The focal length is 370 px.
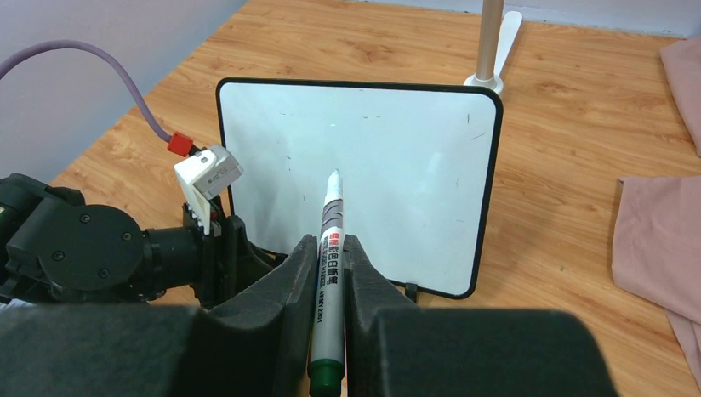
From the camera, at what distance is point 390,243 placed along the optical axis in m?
0.39

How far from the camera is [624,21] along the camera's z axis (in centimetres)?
57.2

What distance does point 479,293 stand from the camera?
402mm

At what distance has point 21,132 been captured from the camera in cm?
66.2

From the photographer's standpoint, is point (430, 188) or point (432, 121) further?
point (430, 188)

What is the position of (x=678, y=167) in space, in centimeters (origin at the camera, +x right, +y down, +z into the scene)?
(38.4, -3.7, 42.8)

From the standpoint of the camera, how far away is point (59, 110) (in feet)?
2.29

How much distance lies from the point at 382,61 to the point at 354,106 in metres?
0.36

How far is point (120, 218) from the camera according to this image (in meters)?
0.24

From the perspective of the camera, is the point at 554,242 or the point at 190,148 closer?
the point at 190,148

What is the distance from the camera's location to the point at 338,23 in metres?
0.76

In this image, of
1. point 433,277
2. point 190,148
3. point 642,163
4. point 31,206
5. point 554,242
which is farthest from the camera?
point 642,163

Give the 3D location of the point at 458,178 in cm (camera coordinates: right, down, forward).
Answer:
(9.8, -1.9, 33.0)

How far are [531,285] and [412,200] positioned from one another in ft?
0.55

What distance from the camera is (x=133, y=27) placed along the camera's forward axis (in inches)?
29.70

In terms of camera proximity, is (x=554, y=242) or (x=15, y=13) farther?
(x=15, y=13)

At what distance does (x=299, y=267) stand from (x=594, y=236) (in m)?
0.41

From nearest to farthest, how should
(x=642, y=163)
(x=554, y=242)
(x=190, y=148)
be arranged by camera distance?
(x=190, y=148)
(x=554, y=242)
(x=642, y=163)

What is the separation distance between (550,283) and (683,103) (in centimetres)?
30.0

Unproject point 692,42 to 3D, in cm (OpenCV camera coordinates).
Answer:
(46.9, -21.5, 50.2)

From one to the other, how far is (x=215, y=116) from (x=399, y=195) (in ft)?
1.52

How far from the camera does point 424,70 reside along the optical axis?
61.8 centimetres

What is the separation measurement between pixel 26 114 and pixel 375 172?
70.3cm
